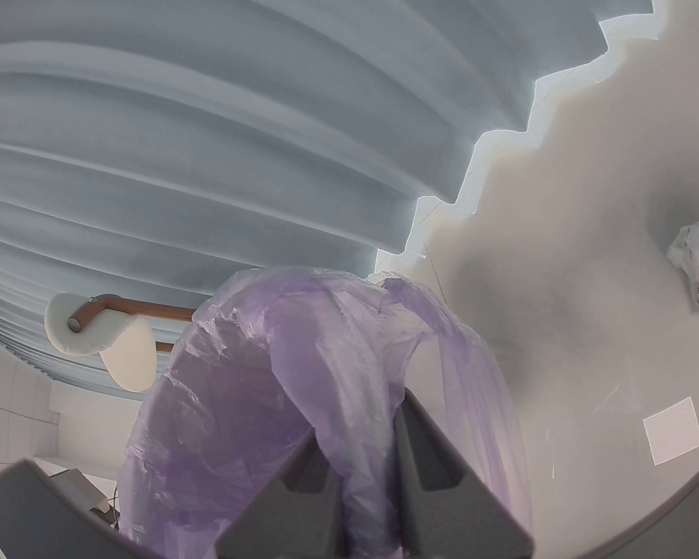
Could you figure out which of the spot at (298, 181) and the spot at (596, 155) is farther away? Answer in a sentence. From the camera's viewpoint, the farther of the spot at (298, 181) and the spot at (596, 155) is the spot at (298, 181).
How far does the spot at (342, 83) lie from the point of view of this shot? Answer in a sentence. Measured from the camera, the spot at (342, 83) is 34.1 cm away.
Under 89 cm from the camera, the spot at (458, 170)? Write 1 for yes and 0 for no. 1
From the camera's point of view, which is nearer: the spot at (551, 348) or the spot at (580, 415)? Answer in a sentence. Comparing how far the spot at (551, 348) and the spot at (580, 415) are from the camera, the nearer is the spot at (580, 415).
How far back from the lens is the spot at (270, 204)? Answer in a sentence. From the lens, the spot at (270, 204) is about 47.7 cm away.
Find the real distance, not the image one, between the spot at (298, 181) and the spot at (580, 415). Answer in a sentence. The direct distance between the spot at (298, 181) and the spot at (580, 415) works out to 63.5 cm.
